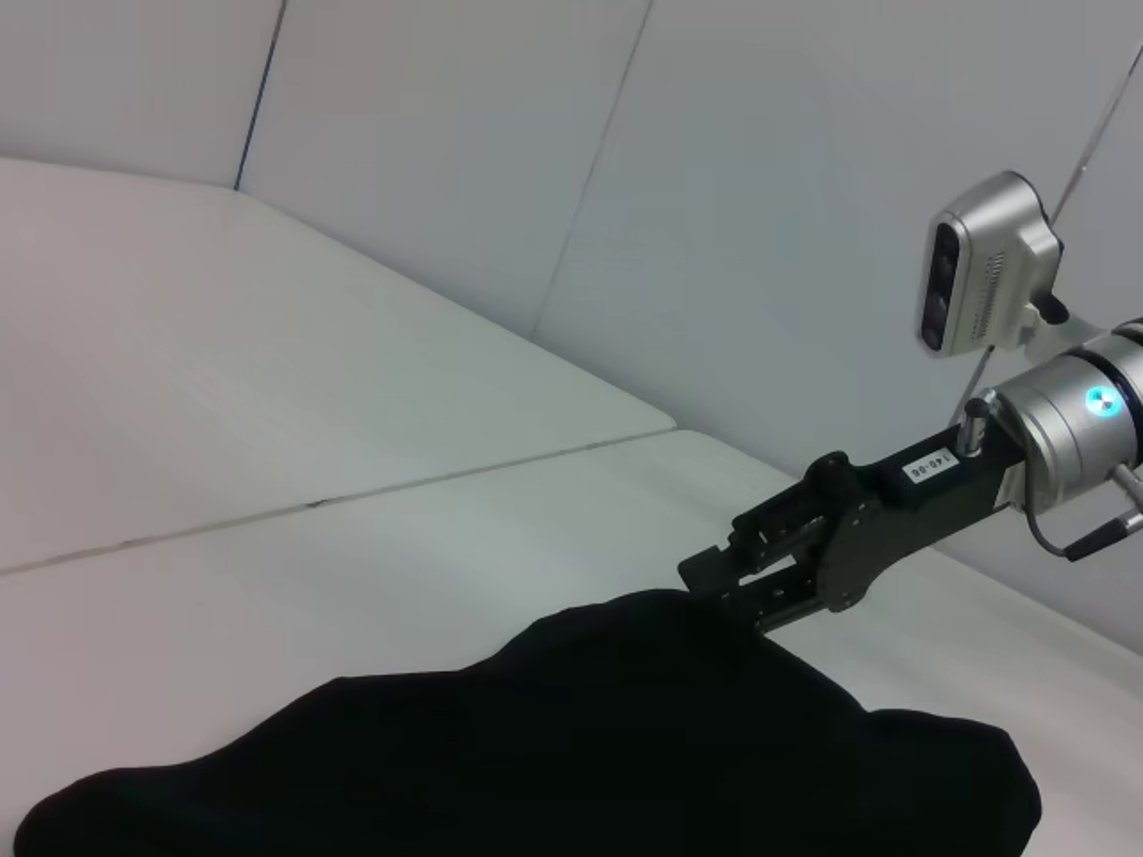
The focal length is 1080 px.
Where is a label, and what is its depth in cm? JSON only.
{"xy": [942, 459], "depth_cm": 47.9}
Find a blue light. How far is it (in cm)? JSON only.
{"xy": [1104, 402], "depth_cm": 46.3}
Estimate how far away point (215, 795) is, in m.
0.33
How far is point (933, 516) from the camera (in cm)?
48.2
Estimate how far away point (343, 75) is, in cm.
101.7
